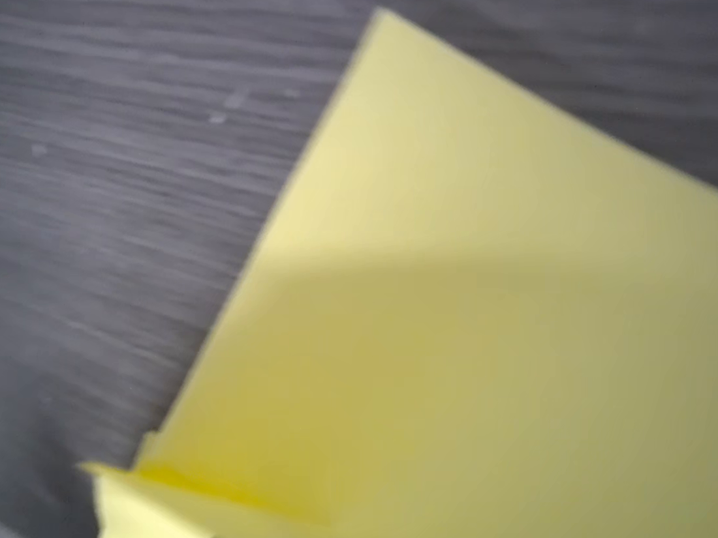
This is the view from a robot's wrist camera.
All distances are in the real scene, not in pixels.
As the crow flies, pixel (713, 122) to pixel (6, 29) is 14.1 centimetres.
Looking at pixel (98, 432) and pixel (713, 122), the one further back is pixel (98, 432).
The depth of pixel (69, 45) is 9.4 centimetres.
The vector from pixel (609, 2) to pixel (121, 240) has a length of 9.8 centimetres.
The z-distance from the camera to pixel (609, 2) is 7.8 centimetres.
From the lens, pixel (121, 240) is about 9.9 centimetres away.
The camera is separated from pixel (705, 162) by 7.9 centimetres.
